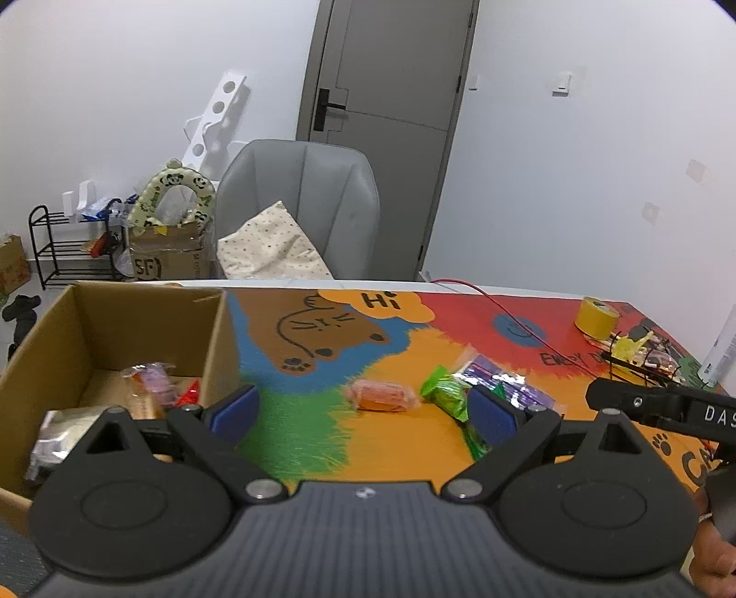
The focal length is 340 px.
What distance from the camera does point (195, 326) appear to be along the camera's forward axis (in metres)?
0.270

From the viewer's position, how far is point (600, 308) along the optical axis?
0.509 meters

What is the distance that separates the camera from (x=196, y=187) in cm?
132.6

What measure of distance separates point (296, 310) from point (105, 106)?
6.185 ft

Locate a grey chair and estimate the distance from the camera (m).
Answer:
(303, 202), 0.985 m

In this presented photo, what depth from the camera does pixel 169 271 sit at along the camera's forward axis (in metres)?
1.505

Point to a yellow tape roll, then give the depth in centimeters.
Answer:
(597, 317), 50.4 centimeters

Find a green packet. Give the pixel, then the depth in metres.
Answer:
(448, 395), 0.318 metres

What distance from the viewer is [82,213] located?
4.316 feet

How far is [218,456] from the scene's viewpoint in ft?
0.228

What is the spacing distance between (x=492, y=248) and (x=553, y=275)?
1.361 feet

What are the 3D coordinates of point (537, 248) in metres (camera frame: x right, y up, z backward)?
(0.669, 0.230, -1.200)

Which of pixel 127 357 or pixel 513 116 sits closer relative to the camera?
pixel 127 357

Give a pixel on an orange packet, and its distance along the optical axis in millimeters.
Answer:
(379, 396), 310 millimeters

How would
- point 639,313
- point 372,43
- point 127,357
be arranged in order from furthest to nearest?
point 372,43 > point 639,313 > point 127,357

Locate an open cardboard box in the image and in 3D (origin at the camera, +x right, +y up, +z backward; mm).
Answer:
(215, 340), at (-97, -22, -208)

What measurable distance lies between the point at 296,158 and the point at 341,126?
2.871ft

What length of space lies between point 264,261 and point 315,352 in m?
0.599

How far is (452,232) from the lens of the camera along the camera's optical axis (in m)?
1.846

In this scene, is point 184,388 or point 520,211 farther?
point 520,211

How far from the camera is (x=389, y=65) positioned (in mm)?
1510

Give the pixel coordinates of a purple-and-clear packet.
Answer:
(497, 379)

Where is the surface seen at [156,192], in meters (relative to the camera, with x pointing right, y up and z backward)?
(-0.926, 0.508, -1.258)
